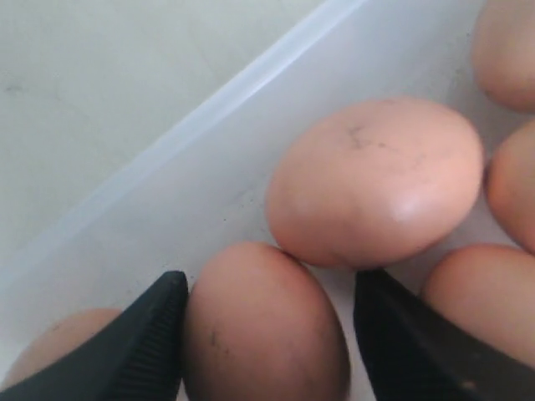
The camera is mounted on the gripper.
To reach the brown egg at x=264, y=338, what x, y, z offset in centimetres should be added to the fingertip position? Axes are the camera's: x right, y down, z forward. [-0.2, -0.1, -3.2]
